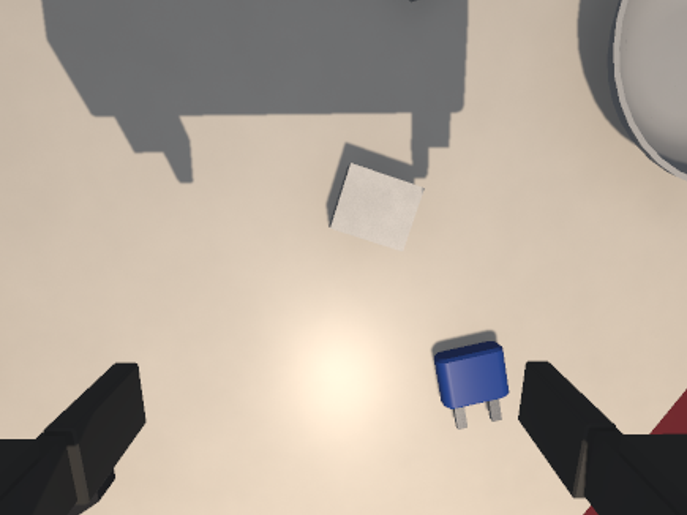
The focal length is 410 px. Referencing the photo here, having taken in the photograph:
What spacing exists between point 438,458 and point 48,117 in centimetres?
30.3

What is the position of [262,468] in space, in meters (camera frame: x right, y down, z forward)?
(-0.051, 0.134, 0.256)

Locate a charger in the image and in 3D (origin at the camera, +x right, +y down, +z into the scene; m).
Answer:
(473,379), at (0.077, 0.073, 0.241)

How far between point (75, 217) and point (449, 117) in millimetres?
216

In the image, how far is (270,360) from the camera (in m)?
0.247

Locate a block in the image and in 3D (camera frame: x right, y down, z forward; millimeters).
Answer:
[376,207], at (17, -26, 217)

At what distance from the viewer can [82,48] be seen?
218mm

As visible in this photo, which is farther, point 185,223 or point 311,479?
point 311,479

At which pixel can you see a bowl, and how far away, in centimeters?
[684,71], 23.8 centimeters

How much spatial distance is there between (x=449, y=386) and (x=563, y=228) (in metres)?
0.117

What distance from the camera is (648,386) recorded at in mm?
267

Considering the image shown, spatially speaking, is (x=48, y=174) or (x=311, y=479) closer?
(x=48, y=174)

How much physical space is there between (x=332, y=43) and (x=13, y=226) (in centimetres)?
20.2

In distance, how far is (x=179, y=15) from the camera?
21.9 centimetres

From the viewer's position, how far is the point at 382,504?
0.870 feet

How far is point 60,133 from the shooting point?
0.730 feet

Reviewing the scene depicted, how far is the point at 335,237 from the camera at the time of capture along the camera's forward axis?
0.788 feet

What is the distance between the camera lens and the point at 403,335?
0.823 ft

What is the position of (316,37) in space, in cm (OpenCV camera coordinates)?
(-1.4, -11.8, 22.6)
